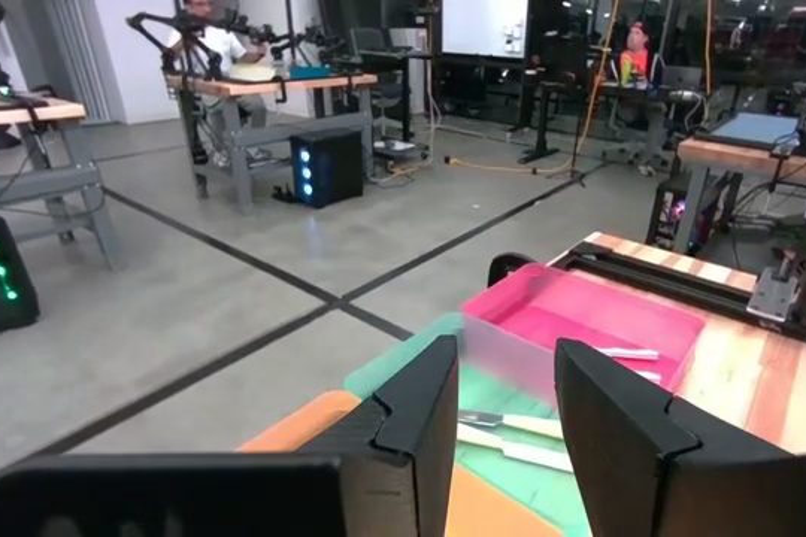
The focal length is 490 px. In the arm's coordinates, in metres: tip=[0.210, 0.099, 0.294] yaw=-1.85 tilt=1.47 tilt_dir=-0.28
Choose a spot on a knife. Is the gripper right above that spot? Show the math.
Knife: at (541, 425)
Spot straight below the gripper: below the image
Offset right in the image ≈ 0.086 m
Offset up in the image ≈ 0.289 m
Image right, in the arm's axes = (cos(yaw), sin(yaw)) = (cos(-1.85), sin(-1.85)) = (-0.276, -0.961)
Image up, in the arm's axes = (-sin(yaw), cos(yaw)) = (0.961, -0.276)
Move = offset right × image right + offset up × image up = 0.086 × (-0.276, -0.961) + 0.289 × (0.961, -0.276) = (0.254, -0.162) m
Target = tip + move = (0.210, 0.099) + (0.254, -0.162) = (0.464, -0.063) m
Length of the move = √(0.254² + (-0.162)²) = 0.301 m
Lined up (within 0.02 m)? 0.301 ≥ 0.02, so no
